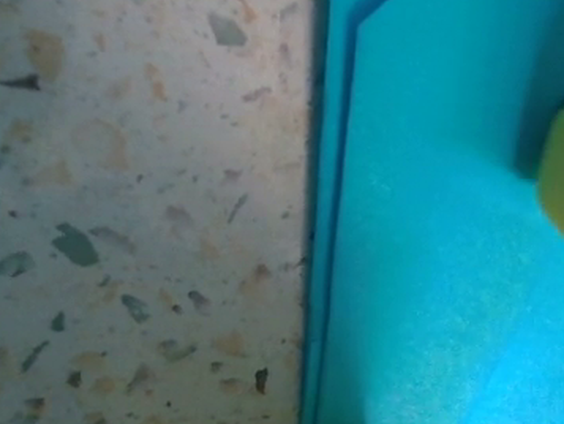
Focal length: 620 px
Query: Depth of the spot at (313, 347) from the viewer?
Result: approximately 81 millimeters
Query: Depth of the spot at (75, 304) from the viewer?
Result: approximately 65 millimeters
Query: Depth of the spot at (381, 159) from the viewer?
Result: approximately 77 millimeters
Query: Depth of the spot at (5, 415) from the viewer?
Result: approximately 65 millimeters
